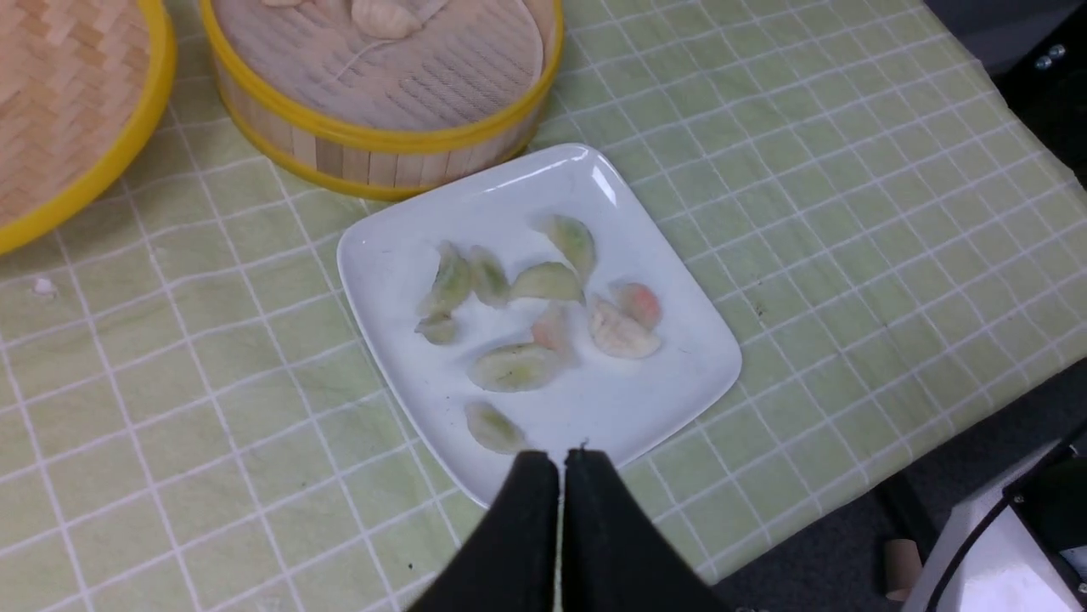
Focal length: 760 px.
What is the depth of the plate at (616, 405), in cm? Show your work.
True span ≈ 23.5 cm
Edge pixels: (449, 183), (625, 463)
Apparent span = √((625 − 449)² + (463 − 183)²) = 331 px
Distance = focal length × true span / apparent span = 760 × 23.5 / 331 = 54.0 cm
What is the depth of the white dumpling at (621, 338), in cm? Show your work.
True span ≈ 4.9 cm
Edge pixels: (589, 315), (646, 355)
Apparent span = √((646 − 589)² + (355 − 315)²) = 70 px
Distance = focal length × true span / apparent span = 760 × 4.9 / 70 = 53.2 cm
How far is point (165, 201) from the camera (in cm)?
52.3
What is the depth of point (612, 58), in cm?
67.8
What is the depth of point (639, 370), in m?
0.547
